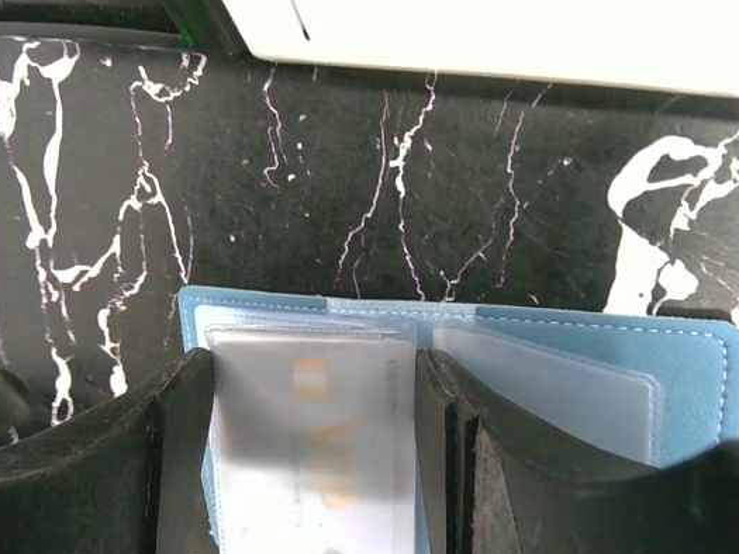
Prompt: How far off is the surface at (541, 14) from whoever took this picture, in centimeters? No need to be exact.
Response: 9 cm

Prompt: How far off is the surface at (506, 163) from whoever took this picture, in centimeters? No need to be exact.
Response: 13 cm

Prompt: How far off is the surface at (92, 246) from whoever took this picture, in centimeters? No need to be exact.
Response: 20 cm

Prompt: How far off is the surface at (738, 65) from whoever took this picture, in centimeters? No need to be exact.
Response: 9 cm

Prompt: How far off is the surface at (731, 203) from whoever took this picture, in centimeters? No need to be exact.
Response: 12 cm

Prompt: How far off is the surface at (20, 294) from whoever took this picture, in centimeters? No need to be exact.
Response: 22 cm

